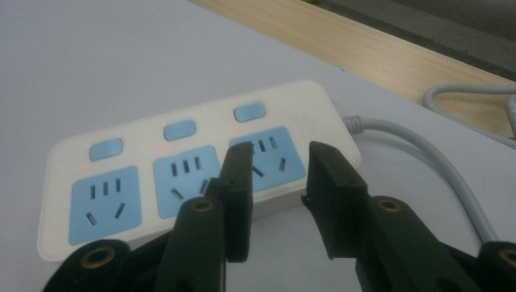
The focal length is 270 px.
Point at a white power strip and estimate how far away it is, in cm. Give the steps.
Location: (129, 168)
Edge pixels: (42, 205), (348, 131)
Size in pixels = √((348 − 42)² + (205 − 131)²) = 315 px
Actual size ≈ 16.7 cm
Depth = focal length × actual size / size in pixels = 270 × 16.7 / 315 = 14.3 cm
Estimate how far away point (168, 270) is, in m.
0.051
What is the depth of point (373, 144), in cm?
18.3
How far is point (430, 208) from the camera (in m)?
0.160
